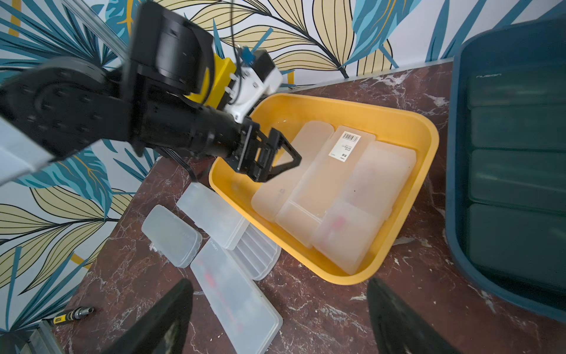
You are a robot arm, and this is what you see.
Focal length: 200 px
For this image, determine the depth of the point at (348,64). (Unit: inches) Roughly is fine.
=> 19
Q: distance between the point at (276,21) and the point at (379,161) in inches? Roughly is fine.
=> 15
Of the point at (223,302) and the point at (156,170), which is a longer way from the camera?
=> point at (156,170)
